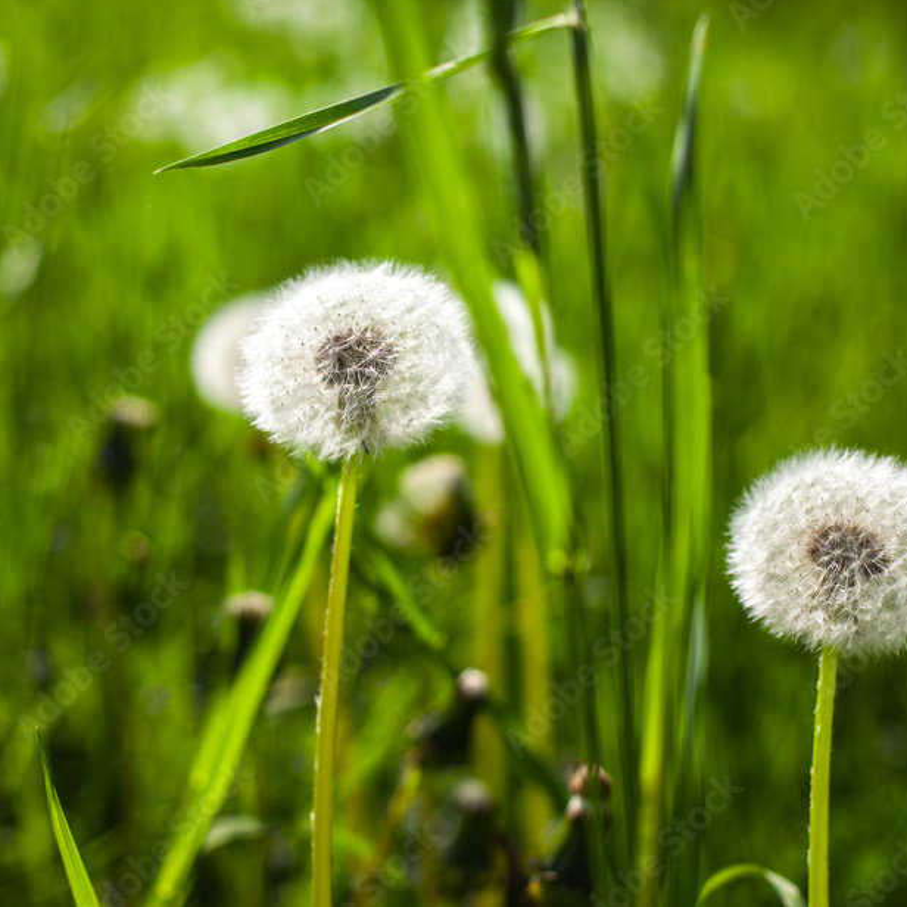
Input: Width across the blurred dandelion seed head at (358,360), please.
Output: 1.8 in
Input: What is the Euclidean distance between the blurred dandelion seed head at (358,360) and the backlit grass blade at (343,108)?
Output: 1.9 in
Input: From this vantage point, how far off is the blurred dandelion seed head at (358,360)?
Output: 11.5 in
